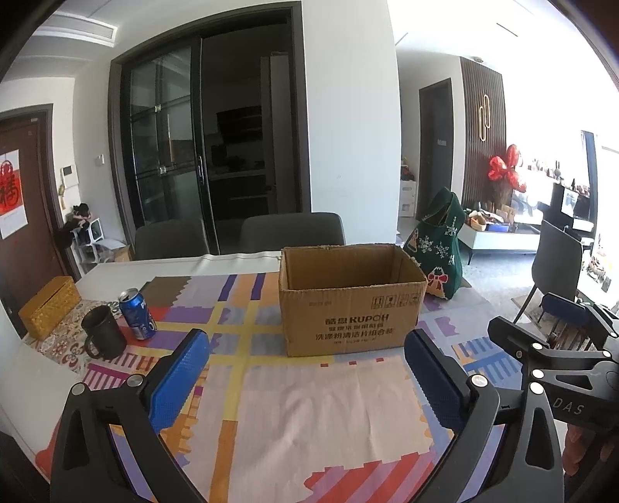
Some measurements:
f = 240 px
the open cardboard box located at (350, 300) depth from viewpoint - 13.3 in
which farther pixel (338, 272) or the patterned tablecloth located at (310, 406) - pixel (338, 272)
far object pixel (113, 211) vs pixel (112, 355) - pixel (113, 211)
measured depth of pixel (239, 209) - 133.4 in
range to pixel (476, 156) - 75.3 in
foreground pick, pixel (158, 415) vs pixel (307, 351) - pixel (158, 415)
